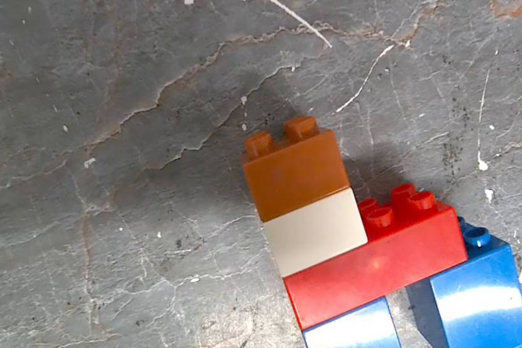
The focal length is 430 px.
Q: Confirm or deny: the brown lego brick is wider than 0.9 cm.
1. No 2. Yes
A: 2
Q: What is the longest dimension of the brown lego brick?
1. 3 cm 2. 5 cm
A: 1
